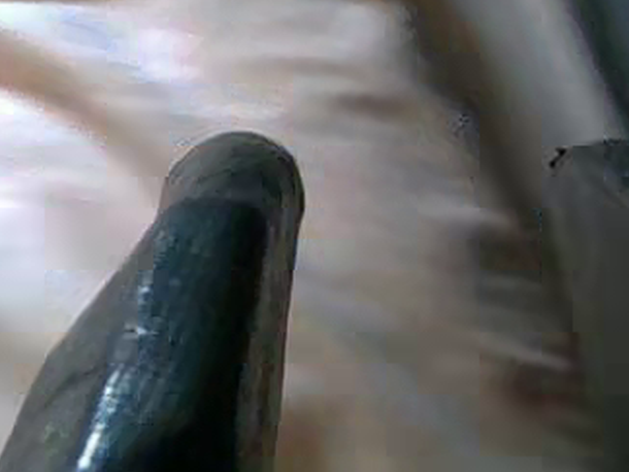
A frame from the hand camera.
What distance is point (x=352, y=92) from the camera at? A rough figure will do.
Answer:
26 centimetres
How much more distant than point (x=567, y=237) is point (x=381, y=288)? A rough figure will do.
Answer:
12 centimetres
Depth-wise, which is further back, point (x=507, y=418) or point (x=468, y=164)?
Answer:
point (x=468, y=164)
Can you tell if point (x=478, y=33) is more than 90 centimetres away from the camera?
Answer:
no
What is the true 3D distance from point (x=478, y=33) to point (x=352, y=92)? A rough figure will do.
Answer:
22 centimetres
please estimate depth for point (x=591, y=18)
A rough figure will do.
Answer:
45 centimetres
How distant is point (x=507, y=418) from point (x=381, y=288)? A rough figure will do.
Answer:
5 centimetres
